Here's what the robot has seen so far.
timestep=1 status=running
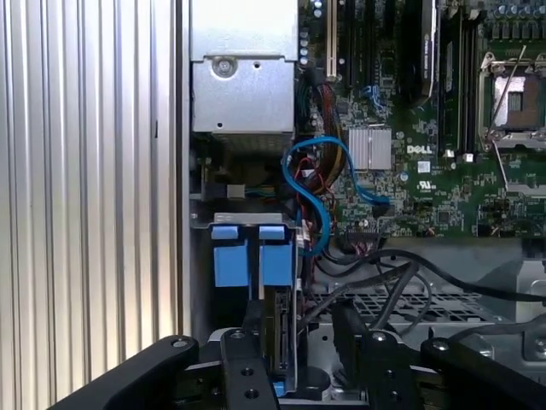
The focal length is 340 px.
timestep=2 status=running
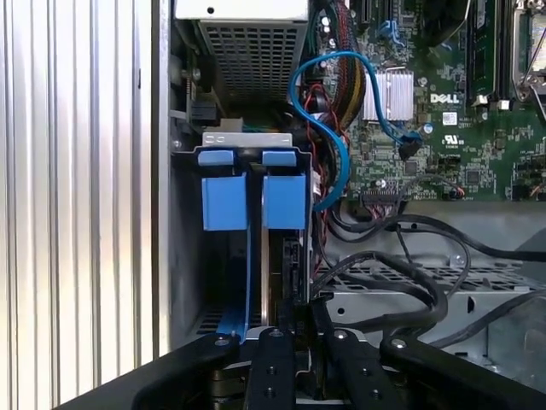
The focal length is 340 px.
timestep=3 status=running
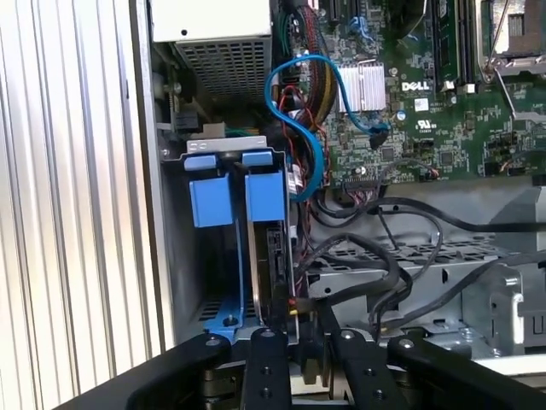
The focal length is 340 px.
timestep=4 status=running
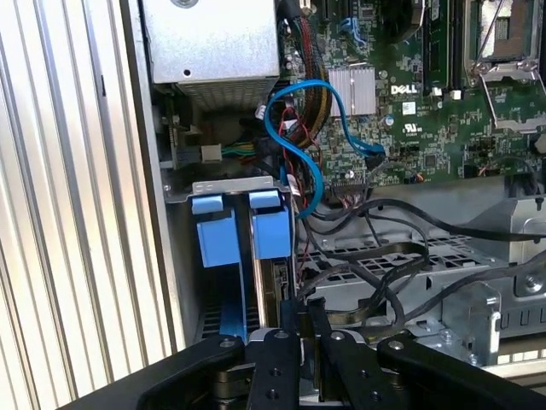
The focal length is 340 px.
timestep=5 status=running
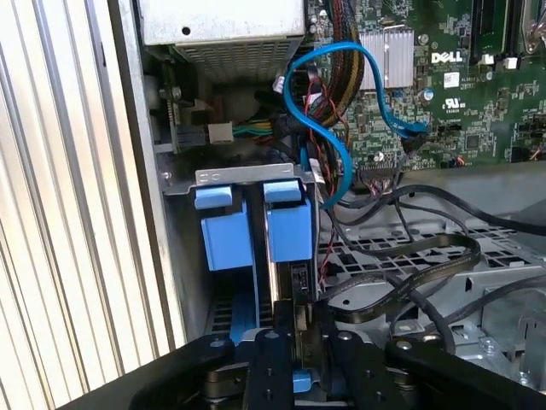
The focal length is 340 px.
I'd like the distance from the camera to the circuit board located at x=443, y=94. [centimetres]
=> 29 cm
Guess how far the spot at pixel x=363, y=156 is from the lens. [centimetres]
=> 30 cm
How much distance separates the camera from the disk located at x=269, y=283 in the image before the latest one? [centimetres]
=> 20 cm
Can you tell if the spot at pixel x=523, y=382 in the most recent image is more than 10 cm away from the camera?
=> yes
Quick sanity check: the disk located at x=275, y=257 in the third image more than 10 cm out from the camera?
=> yes
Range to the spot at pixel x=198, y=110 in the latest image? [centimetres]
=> 19 cm
